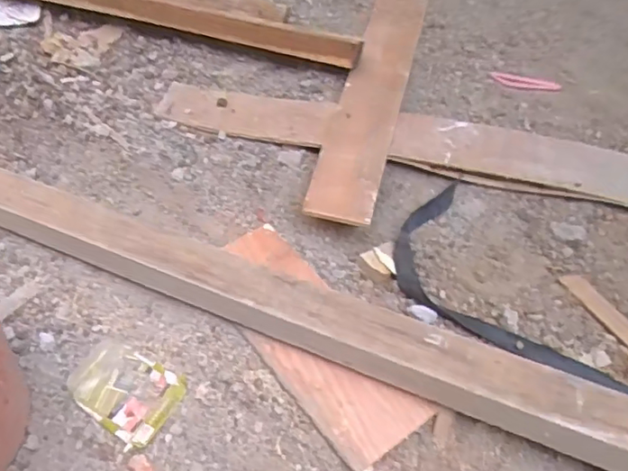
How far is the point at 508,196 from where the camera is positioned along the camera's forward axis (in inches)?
31.83

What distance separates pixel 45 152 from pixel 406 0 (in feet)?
2.23

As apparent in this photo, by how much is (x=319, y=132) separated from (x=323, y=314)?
31.6 centimetres

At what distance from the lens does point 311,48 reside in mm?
912

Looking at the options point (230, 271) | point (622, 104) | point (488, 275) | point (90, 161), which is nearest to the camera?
point (230, 271)

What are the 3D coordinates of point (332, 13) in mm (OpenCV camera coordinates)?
(30, -399, 1067)

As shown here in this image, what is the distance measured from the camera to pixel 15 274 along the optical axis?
681 mm

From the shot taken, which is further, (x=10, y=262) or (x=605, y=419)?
(x=10, y=262)

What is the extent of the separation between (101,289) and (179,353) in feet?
0.43

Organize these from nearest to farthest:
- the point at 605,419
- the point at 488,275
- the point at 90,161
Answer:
the point at 605,419 → the point at 488,275 → the point at 90,161

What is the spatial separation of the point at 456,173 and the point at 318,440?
404 millimetres

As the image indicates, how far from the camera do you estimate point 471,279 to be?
72.4cm

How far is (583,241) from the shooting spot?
0.75 meters

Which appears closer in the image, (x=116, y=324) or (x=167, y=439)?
(x=167, y=439)

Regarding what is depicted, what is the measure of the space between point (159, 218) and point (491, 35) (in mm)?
645

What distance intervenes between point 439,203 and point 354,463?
0.36m

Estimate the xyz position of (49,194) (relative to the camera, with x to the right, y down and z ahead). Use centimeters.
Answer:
(-33.0, -5.1, 69.5)

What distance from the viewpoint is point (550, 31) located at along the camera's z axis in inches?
40.58

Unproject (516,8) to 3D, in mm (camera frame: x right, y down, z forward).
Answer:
(345, -393, 1073)

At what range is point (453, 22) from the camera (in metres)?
1.05

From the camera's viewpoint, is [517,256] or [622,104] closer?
[517,256]

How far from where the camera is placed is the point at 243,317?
63.0 cm

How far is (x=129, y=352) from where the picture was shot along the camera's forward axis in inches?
24.55
